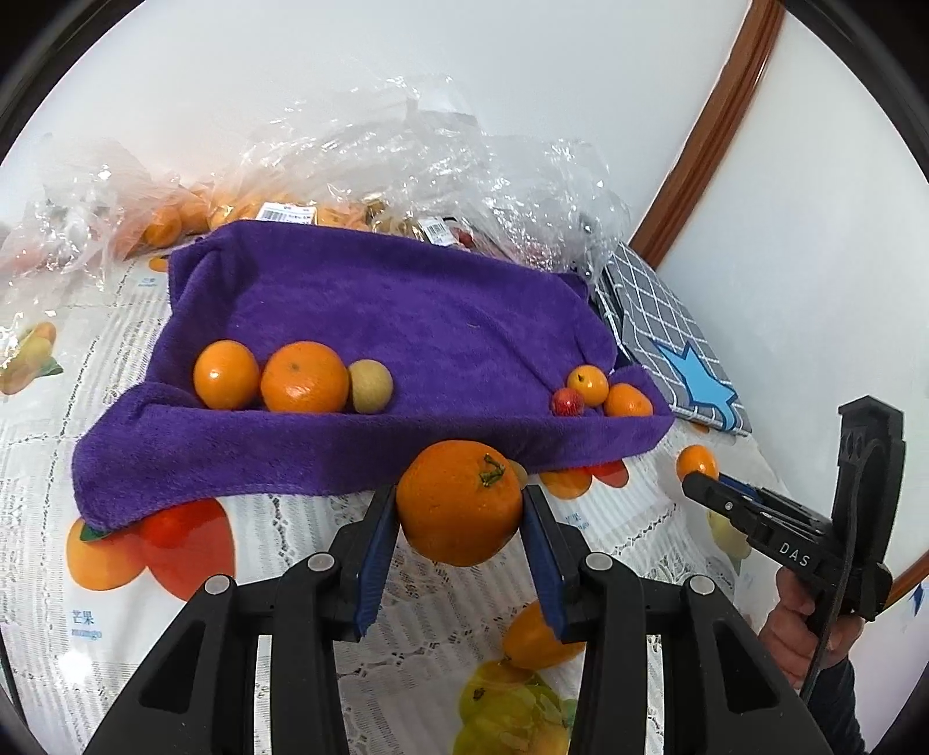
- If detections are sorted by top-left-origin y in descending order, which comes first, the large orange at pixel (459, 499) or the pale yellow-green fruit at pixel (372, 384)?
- the large orange
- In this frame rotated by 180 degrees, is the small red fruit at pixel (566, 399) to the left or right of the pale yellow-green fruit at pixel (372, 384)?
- left
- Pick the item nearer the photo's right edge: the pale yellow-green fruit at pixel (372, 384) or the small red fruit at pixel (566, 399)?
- the small red fruit
